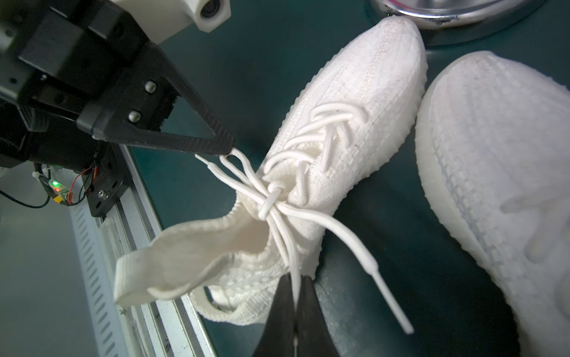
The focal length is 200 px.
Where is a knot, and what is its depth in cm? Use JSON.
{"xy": [276, 186], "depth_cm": 12.9}
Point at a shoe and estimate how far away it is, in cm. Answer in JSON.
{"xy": [493, 124], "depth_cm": 11.3}
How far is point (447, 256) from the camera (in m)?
0.138
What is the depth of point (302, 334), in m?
0.063
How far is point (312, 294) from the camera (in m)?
0.079
